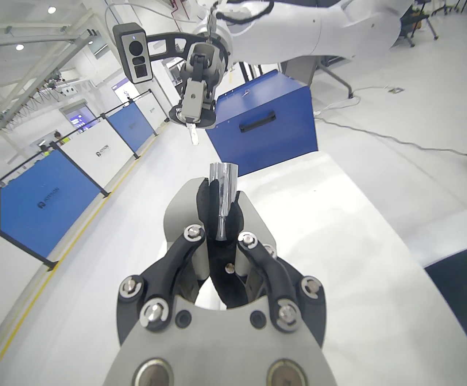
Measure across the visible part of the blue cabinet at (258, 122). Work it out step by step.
Real size ≈ 39.8 cm
Opposite edges: (210, 139), (311, 105)
Size in the image = √((311 − 210)² + (139 − 105)²) = 107 px
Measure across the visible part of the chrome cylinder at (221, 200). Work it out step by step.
Real size ≈ 5.2 cm
Opposite edges: (219, 240), (224, 162)
Size in the image = √((224 − 219)² + (240 − 162)²) = 78 px
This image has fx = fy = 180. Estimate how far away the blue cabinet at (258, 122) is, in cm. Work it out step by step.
Distance from the camera = focal length × real size ÷ size in the image = 180 × 39.8 ÷ 107 = 67.0 cm
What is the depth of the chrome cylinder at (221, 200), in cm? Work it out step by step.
Distance from the camera = focal length × real size ÷ size in the image = 180 × 5.2 ÷ 78 = 12.0 cm
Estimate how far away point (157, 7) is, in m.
5.178
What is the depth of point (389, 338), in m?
0.237
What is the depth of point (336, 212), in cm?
43.4
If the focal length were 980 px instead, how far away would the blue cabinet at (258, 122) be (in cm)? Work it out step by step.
Distance from the camera = focal length × real size ÷ size in the image = 980 × 39.8 ÷ 107 = 364.5 cm
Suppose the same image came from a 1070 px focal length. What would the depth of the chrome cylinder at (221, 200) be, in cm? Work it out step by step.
Distance from the camera = focal length × real size ÷ size in the image = 1070 × 5.2 ÷ 78 = 71.3 cm
